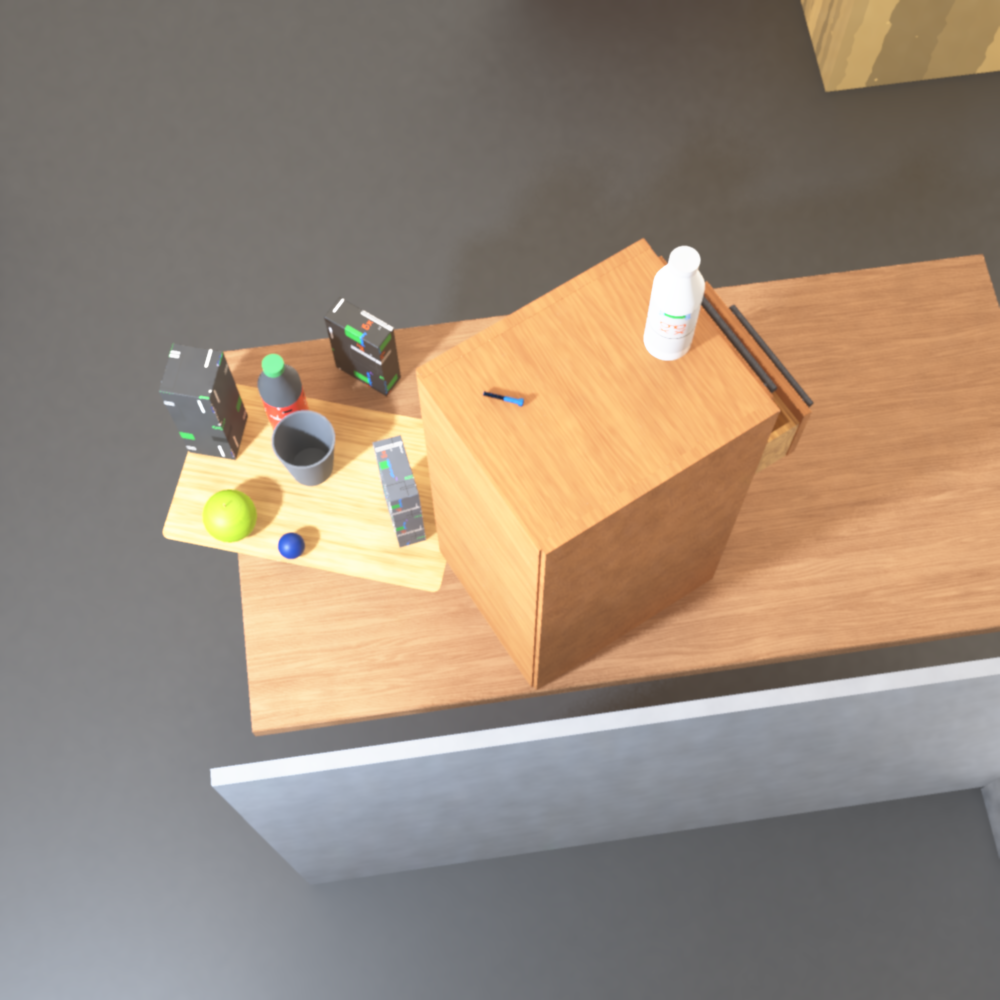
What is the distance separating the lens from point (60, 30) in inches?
127.63

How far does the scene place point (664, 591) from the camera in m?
2.00

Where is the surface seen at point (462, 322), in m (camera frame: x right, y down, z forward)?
(-0.058, -0.275, 2.268)

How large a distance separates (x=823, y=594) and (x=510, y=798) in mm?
534

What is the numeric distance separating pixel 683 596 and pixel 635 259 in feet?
2.01

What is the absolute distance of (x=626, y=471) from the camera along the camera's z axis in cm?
156.0

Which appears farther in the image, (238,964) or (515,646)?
(238,964)

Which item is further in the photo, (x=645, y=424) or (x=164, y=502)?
(x=164, y=502)

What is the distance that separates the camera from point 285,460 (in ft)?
7.02

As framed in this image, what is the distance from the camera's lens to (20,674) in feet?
8.84

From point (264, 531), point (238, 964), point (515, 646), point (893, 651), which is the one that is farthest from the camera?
point (893, 651)

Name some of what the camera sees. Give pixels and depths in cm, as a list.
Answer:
- cup (305, 446): 217.9 cm
- ball (291, 545): 209.1 cm

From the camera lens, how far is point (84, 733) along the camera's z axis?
2.65m

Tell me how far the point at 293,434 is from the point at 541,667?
0.52 meters

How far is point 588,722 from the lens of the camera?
1.74 m

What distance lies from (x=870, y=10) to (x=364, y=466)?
5.009ft

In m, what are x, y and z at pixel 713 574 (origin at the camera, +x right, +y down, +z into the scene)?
(0.305, 0.107, 2.091)

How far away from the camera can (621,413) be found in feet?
5.20
